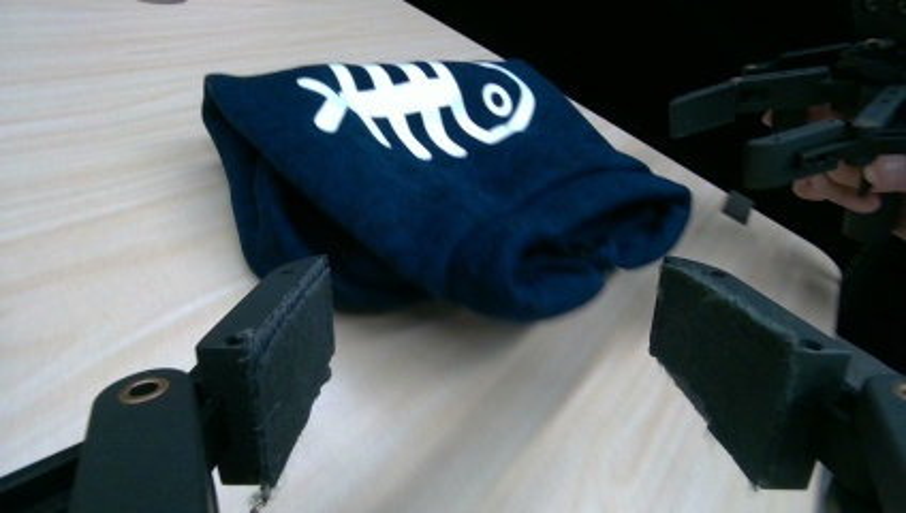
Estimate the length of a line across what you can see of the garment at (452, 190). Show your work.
Actual size ~ 21.7 cm
Opposite edges: (229, 190), (686, 190)
Apparent size = 686 - 229 = 457 px
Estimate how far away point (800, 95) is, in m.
0.262
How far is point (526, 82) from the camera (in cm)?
28.1
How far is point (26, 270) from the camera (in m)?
0.163
